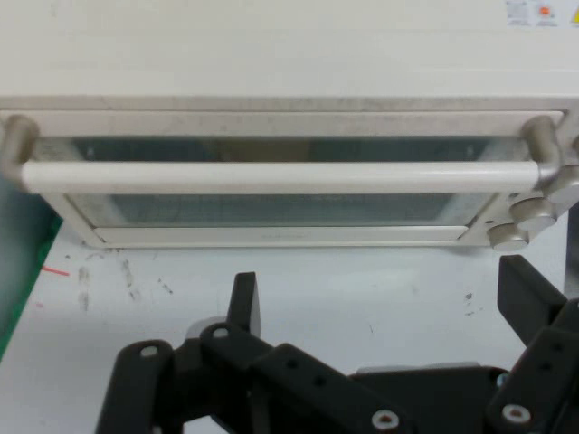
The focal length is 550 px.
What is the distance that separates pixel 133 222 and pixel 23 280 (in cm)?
17.6

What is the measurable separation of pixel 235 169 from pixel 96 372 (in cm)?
36.0

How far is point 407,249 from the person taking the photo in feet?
2.190

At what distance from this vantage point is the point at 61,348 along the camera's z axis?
2.018ft

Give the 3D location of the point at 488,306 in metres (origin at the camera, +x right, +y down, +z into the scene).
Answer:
(0.229, 0.104, 0.638)

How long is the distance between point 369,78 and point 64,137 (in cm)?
22.7

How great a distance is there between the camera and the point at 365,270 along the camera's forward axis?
0.656 m

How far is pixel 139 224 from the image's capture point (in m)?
0.587

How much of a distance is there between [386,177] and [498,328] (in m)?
0.349

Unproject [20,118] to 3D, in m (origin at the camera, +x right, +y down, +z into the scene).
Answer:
(-0.187, -0.068, 0.384)

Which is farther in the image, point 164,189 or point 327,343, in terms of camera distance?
point 327,343

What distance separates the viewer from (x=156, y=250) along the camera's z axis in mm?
665

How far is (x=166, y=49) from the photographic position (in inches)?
14.98

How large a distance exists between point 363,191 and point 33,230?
1.528 feet

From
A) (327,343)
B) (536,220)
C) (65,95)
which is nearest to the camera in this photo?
(65,95)

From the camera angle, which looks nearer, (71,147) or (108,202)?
(71,147)

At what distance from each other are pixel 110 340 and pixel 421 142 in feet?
1.353

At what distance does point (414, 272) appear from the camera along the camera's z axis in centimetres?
65.6

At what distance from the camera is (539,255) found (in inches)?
26.24

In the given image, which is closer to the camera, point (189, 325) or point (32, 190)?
point (32, 190)

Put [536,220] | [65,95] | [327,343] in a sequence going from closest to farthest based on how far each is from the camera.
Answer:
[65,95] < [536,220] < [327,343]

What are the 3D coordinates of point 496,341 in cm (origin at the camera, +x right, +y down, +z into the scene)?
(23.2, 14.1, 62.0)

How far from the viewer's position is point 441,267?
659 millimetres
